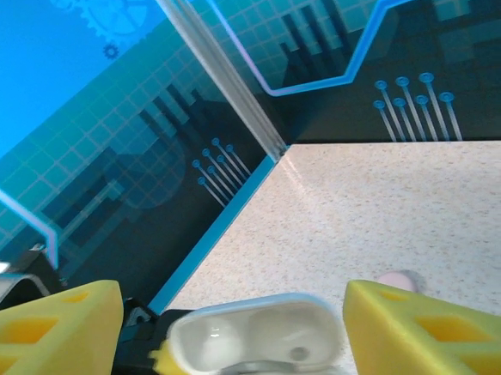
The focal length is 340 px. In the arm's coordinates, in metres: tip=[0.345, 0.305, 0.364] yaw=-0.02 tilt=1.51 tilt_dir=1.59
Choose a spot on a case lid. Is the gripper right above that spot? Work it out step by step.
Case lid: pixel (252, 335)
Where the gripper would land: (282, 347)
Error right in the picture ≈ -0.009 m
Error up in the picture ≈ 0.006 m
Picture right, in the arm's axes = (cos(yaw), sin(yaw)) = (cos(-0.02), sin(-0.02)) = (1.000, -0.020)
Picture up, in the arm's axes = (-sin(yaw), cos(yaw)) = (0.020, 1.000)
Move = error right × picture right + error up × picture up = -0.009 × (1.000, -0.020) + 0.006 × (0.020, 1.000) = (-0.009, 0.006) m
Target = tip + move = (0.345, 0.305) + (-0.009, 0.006) = (0.336, 0.311) m
Length of the move = √((-0.009)² + 0.006²) = 0.011 m
Lined up (within 0.02 m)? 0.011 < 0.02, so yes
